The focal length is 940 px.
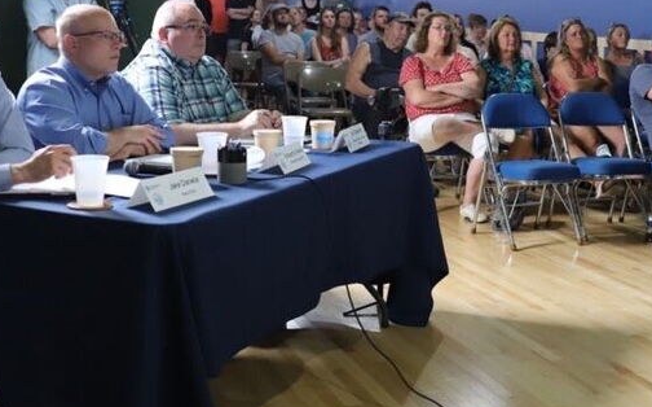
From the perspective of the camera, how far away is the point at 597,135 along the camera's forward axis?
6.12m

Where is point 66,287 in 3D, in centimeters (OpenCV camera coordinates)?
(-61, 20, 227)

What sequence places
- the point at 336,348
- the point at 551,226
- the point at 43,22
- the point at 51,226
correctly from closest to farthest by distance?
the point at 51,226 < the point at 336,348 < the point at 43,22 < the point at 551,226

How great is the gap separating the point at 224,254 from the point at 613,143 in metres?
4.34

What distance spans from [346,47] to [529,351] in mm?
6053

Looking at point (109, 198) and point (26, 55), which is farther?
point (26, 55)

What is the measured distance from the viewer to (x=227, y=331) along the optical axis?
2.40 m

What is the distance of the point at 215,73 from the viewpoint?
404cm

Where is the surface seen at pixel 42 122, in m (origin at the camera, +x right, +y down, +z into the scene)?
(-0.91, -0.26, 3.07)

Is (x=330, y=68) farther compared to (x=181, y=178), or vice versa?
(x=330, y=68)

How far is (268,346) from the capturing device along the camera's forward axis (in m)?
3.58

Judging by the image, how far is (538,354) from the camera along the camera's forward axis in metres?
3.54

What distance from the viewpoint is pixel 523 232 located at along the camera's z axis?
563 cm

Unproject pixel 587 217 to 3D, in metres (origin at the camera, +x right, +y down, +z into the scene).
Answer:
(1.72, 0.09, 6.15)

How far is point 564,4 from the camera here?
9.47 metres

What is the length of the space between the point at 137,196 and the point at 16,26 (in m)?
3.14

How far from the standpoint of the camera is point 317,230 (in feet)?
9.51

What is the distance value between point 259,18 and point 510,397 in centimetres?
1000

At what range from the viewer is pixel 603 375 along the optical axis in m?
3.34

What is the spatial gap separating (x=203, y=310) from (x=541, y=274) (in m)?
2.81

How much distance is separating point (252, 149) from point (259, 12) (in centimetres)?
1008

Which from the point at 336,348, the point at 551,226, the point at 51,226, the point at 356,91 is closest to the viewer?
the point at 51,226

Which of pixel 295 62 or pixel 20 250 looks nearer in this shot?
pixel 20 250
